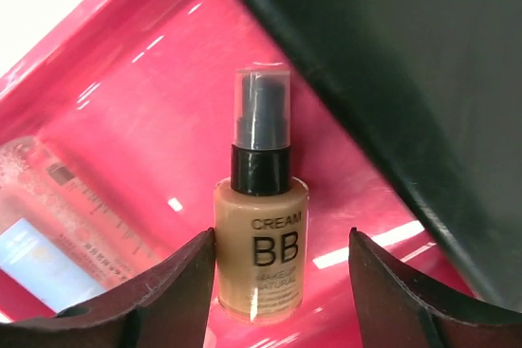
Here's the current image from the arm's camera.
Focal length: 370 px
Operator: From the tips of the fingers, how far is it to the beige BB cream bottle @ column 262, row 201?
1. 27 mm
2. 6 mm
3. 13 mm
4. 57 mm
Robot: 1
